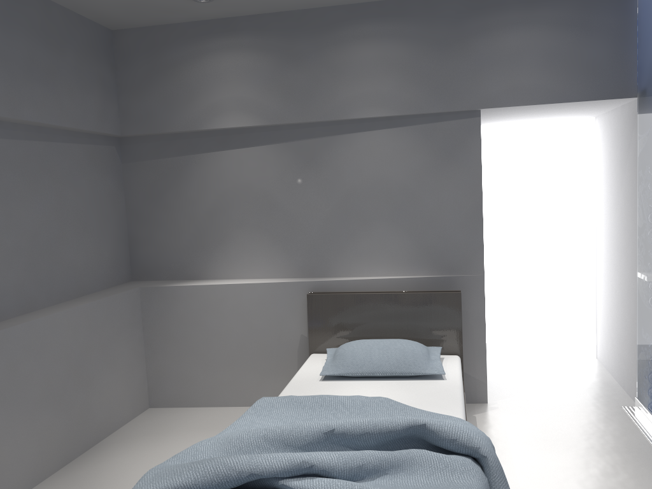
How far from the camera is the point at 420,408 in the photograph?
280cm

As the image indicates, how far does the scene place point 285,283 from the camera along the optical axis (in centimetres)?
396

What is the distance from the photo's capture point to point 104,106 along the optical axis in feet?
12.9

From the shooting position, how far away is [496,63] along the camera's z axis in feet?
11.9

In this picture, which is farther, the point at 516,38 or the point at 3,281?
the point at 516,38

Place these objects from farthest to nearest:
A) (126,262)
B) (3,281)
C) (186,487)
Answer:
(126,262)
(3,281)
(186,487)

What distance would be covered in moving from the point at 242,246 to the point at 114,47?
1.71 metres

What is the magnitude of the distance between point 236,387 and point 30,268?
5.24ft

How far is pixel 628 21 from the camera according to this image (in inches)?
137

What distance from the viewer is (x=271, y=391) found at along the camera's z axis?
405 centimetres

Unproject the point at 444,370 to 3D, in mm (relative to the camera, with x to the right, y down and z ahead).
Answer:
(704, 749, 3346)

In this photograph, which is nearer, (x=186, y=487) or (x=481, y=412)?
(x=186, y=487)

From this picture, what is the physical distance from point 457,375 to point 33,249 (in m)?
2.60

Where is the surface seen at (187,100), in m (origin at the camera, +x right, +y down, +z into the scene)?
(-0.99, -1.03, 4.03)

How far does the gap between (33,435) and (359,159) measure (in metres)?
2.59

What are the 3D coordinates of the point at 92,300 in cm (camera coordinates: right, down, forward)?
(-150, 36, 362)

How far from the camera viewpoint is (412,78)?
3.74 meters

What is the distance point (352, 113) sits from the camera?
3.83m

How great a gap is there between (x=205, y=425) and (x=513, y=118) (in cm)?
320

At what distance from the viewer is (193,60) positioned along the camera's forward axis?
399 centimetres

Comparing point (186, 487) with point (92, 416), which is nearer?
point (186, 487)

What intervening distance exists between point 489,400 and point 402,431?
1.95 metres

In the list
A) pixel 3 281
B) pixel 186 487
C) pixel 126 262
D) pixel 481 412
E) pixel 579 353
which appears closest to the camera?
pixel 186 487
